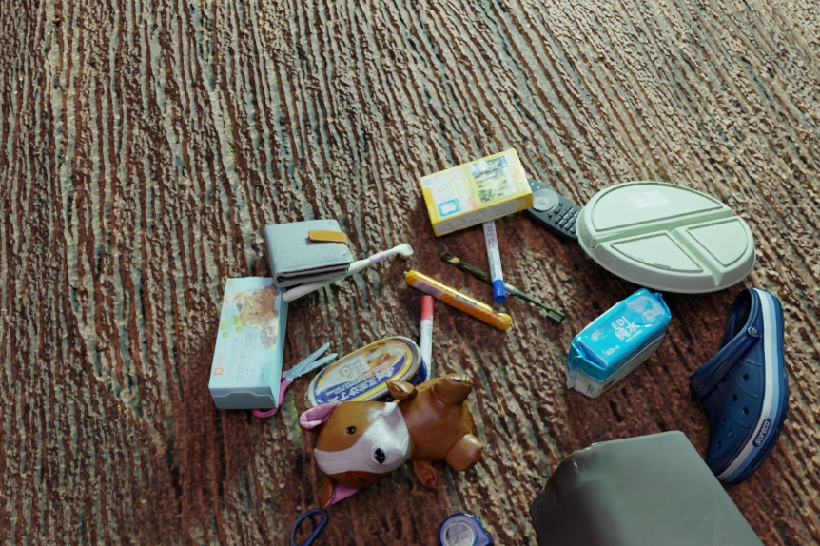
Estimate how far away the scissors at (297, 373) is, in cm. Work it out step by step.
Opposite edges: (253, 415), (329, 345)
Actual size across the view ≈ 13.0 cm
Size in pixels = √((329 − 253)² + (415 − 345)²) = 103 px
Focal length ≈ 870 px
Distance = focal length × actual size / size in pixels = 870 × 13.0 / 103 = 109.8 cm
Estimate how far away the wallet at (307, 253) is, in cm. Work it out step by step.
Opposite edges: (268, 263), (349, 245)
Actual size across the view ≈ 10.7 cm
Size in pixels = √((349 − 268)² + (263 − 245)²) = 83 px
Distance = focal length × actual size / size in pixels = 870 × 10.7 / 83 = 112.2 cm
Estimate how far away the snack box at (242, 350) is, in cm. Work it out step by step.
Opposite edges: (258, 276), (240, 409)
Actual size across the view ≈ 16.7 cm
Size in pixels = √((258 − 240)² + (409 − 276)²) = 134 px
Distance = focal length × actual size / size in pixels = 870 × 16.7 / 134 = 108.4 cm
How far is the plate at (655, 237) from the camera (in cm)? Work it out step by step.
Opposite edges: (577, 215), (756, 256)
Actual size across the view ≈ 23.4 cm
Size in pixels = √((756 − 577)² + (256 − 215)²) = 184 px
Distance = focal length × actual size / size in pixels = 870 × 23.4 / 184 = 110.6 cm
